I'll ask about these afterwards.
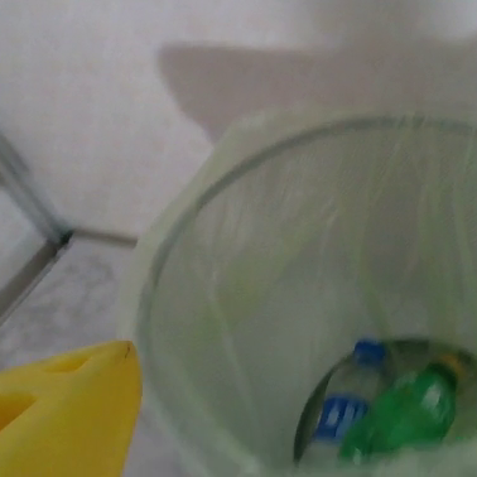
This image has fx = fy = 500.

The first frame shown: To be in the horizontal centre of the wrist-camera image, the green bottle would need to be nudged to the left.
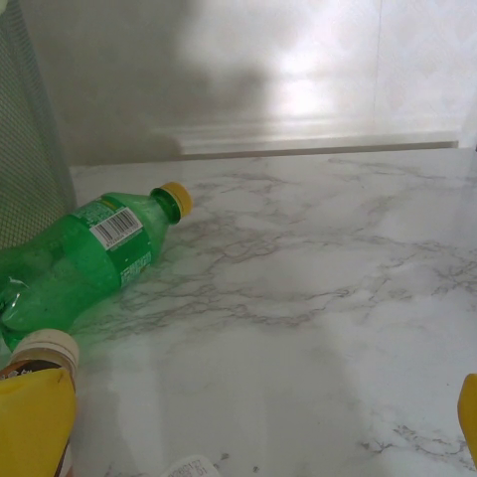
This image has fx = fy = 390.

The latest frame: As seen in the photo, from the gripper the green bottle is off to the left.
